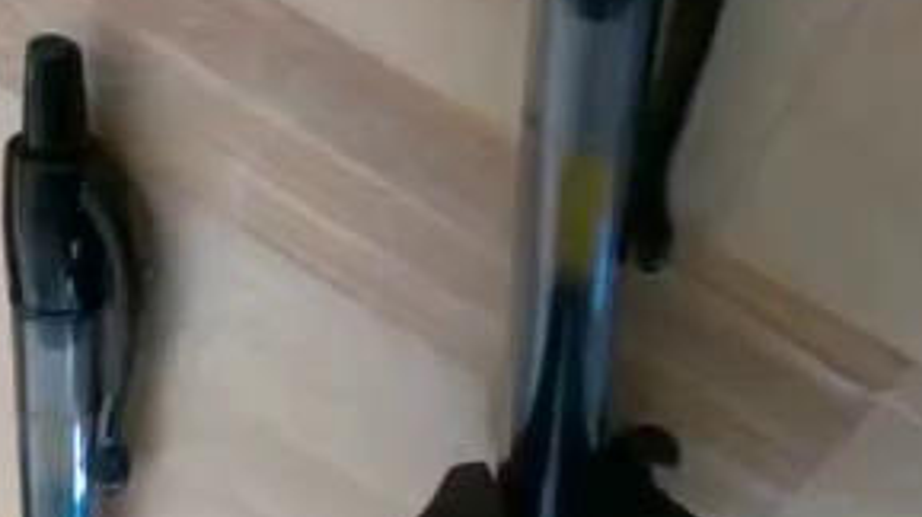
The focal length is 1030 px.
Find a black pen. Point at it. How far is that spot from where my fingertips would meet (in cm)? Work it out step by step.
Where the fingertips would meet: pixel (539, 503), depth ≈ 10.9 cm
Black pen: pixel (74, 272), depth ≈ 10.6 cm
Forward = object depth - fingertip depth = 10.6 - 10.9 = -0.3 cm
Right of the fingertips ≈ -4.8 cm
Down from the fingertips ≈ -2.4 cm
Distance = √(forward² + right² + down²) = √((-0.3)² + (-4.8)² + (-2.4)²) = 5.4 cm
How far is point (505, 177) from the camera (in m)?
0.094
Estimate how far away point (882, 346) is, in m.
0.085
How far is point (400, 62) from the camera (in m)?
0.091
